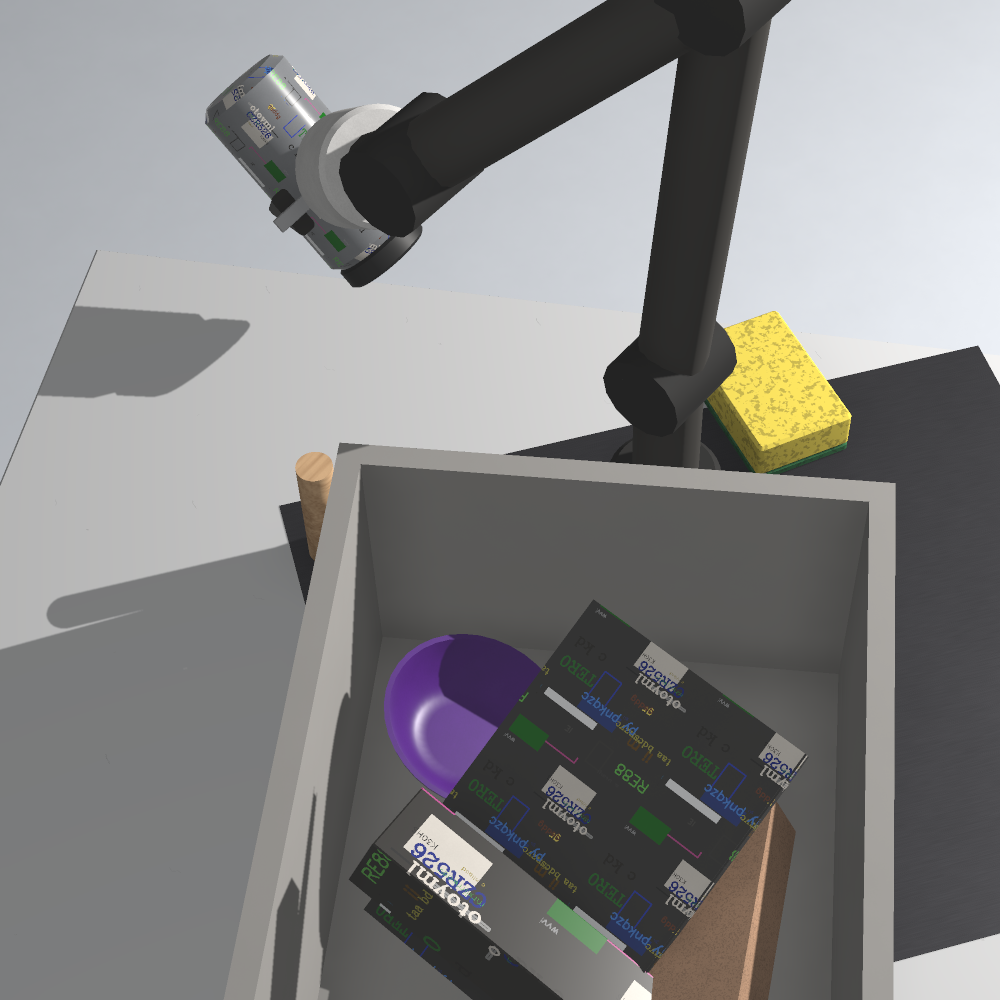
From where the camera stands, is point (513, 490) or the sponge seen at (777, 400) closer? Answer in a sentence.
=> Looking at point (513, 490) and the sponge seen at (777, 400), what sits nearer the lens is point (513, 490).
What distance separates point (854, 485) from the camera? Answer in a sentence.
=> Looking through the camera, point (854, 485) is about 113.6 cm away.
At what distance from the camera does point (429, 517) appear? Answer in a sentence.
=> From the viewpoint of this photo, point (429, 517) is 118.5 cm away.
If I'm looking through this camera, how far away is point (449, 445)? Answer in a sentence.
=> Point (449, 445) lies at roughly 138.0 cm from the camera.
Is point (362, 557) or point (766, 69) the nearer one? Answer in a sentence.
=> Of point (362, 557) and point (766, 69), the shallower in depth is point (362, 557).
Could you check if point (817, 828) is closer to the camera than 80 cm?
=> nope
